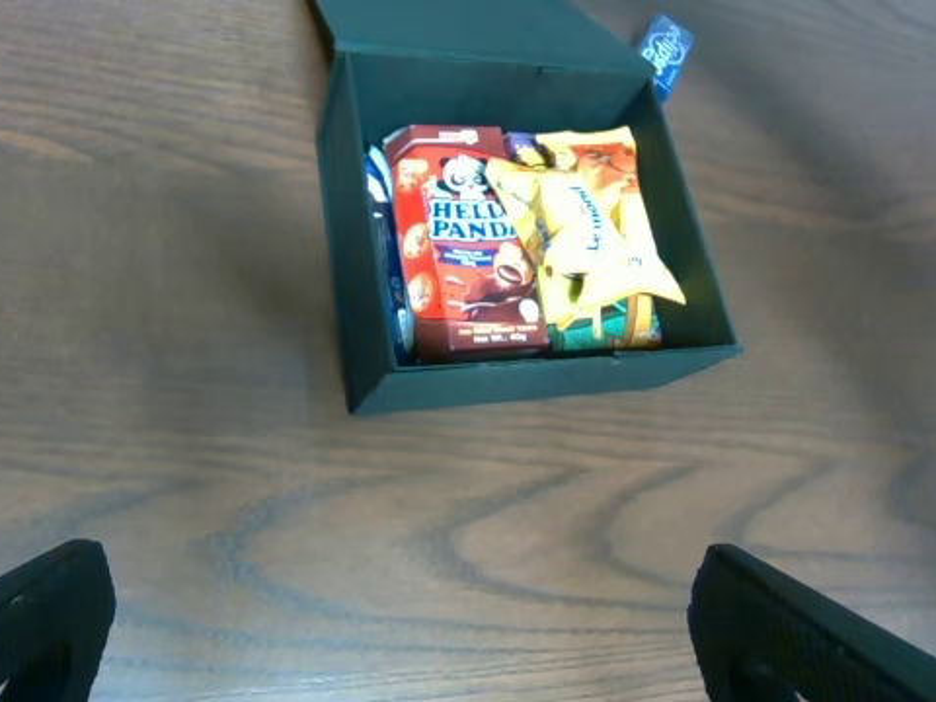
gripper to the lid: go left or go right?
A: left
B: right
B
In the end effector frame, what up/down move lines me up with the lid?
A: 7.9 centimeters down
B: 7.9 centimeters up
B
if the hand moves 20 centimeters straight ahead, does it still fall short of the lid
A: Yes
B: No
A
